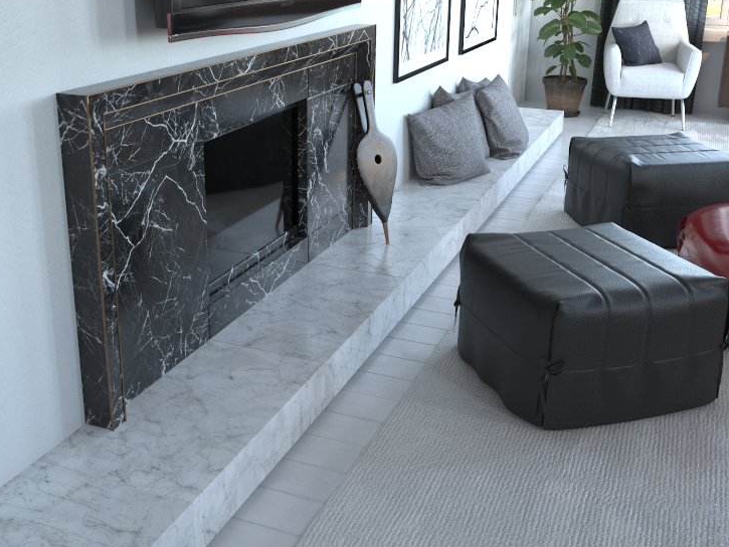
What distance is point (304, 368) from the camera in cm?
234

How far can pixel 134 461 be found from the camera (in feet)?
6.29

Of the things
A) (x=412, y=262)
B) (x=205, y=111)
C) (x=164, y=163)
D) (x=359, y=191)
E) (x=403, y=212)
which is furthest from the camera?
(x=403, y=212)

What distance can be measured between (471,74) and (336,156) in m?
2.04

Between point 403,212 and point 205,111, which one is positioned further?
point 403,212

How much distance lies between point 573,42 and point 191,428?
5.09 m

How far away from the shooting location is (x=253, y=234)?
2746 millimetres

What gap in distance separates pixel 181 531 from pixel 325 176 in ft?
5.24

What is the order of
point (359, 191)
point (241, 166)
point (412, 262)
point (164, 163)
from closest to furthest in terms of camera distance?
point (164, 163) < point (241, 166) < point (412, 262) < point (359, 191)

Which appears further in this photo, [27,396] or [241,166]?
[241,166]

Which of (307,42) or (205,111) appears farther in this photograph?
(307,42)

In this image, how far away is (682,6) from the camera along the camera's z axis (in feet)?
20.4

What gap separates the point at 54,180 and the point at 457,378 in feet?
4.32

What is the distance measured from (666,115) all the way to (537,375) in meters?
4.76

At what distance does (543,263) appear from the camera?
2475 mm

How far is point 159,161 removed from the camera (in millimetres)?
2111

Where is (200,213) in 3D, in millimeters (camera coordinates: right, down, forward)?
(-433, -158, 2332)

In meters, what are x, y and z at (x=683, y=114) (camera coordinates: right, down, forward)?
(2.12, -1.06, 5.97)

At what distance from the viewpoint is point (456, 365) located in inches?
106

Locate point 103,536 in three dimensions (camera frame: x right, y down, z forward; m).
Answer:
(-0.49, 0.49, 1.68)

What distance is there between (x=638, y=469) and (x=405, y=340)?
0.88 m

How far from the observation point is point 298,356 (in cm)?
240

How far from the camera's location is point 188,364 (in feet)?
7.68
